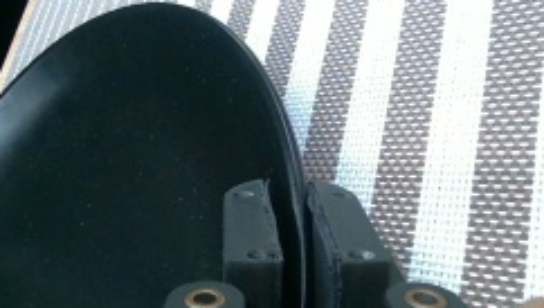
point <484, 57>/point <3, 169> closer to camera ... Point <484, 57>.
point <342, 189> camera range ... 0.10 m.
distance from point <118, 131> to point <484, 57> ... 0.13 m.
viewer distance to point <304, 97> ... 0.15 m.
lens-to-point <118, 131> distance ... 0.18 m.
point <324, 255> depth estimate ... 0.08 m.
